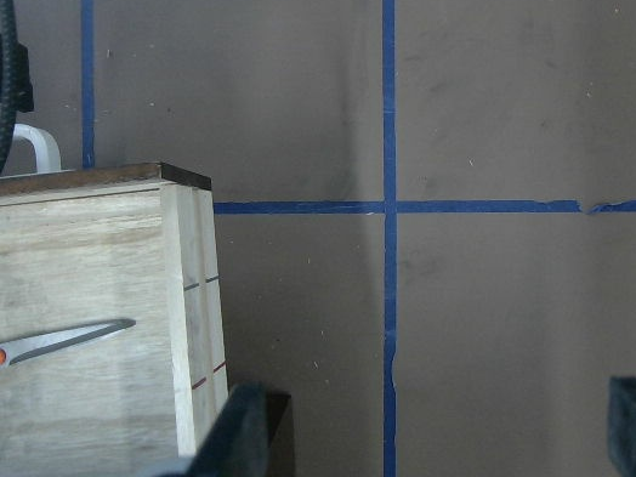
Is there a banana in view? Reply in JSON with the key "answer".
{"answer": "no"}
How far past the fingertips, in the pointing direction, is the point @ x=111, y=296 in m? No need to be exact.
0.18 m
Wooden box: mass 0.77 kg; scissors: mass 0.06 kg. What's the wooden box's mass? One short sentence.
The wooden box's mass is 0.77 kg.
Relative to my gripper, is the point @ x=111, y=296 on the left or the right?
left
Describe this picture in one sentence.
A view from above shows a light wooden box-like object with scissors on it, beside a grey-brown surface marked with lines of blue tape, with dark gripper parts at the bottom edge.
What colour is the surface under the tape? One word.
Grey
